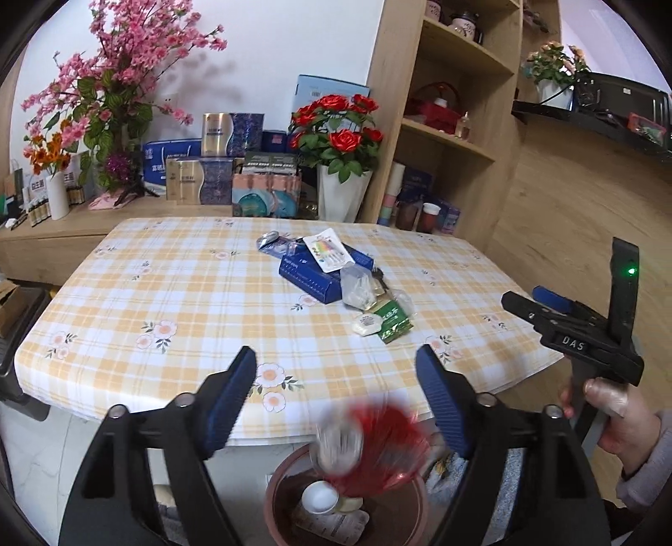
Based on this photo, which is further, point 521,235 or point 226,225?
point 521,235

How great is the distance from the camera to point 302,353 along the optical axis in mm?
339

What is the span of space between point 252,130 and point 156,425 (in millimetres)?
896

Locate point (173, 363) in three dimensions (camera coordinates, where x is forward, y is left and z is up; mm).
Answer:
(273, 206, -107)

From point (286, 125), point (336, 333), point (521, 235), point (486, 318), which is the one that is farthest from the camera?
point (286, 125)

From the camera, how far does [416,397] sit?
0.308 m

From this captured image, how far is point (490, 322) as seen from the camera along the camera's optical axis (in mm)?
478

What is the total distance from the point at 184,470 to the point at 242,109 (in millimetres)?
1094

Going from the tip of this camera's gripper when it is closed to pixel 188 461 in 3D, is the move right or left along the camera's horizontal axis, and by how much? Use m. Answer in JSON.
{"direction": "left", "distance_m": 0.037}

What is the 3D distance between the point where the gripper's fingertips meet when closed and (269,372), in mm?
206

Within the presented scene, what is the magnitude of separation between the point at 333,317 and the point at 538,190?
2.824ft

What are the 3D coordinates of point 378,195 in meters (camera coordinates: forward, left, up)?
(0.757, -0.135, 0.256)

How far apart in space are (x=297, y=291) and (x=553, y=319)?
388 mm

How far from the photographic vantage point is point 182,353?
28.9cm

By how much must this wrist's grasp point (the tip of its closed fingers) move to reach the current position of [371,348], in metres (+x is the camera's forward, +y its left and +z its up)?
(0.238, -0.056, -0.067)

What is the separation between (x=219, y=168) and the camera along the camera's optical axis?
74.6cm

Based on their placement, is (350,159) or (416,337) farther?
(350,159)

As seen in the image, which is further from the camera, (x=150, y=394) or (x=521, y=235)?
(x=521, y=235)

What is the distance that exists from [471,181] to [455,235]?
9.48 inches

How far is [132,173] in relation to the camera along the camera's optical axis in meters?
0.728

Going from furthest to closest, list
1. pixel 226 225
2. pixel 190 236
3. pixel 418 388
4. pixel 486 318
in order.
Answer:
pixel 226 225
pixel 190 236
pixel 486 318
pixel 418 388

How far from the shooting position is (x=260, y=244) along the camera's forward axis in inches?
21.48

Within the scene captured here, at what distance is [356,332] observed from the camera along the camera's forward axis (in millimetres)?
392

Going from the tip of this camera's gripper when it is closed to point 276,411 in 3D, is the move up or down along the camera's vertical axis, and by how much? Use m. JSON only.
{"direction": "down", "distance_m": 0.115}

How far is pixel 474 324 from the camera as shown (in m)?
0.461

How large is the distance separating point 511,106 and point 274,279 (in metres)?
0.984

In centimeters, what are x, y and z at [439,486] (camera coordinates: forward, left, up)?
(46.1, -27.0, -52.9)
